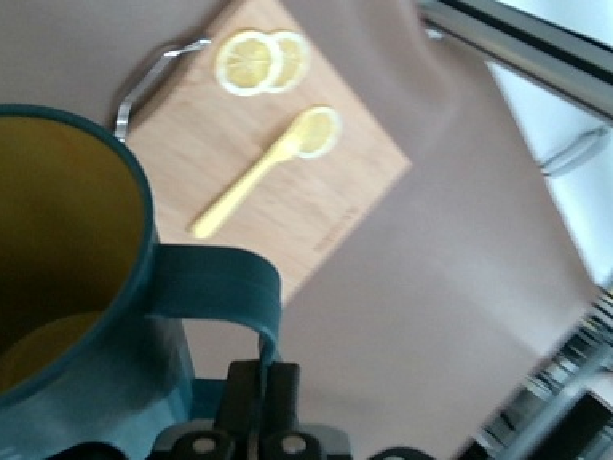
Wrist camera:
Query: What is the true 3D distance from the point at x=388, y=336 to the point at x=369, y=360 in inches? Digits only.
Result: 2.0
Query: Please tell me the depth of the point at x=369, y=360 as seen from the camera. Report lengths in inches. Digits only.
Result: 40.3
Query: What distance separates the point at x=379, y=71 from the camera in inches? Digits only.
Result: 25.0
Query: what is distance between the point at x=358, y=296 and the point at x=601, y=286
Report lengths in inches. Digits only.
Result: 36.7
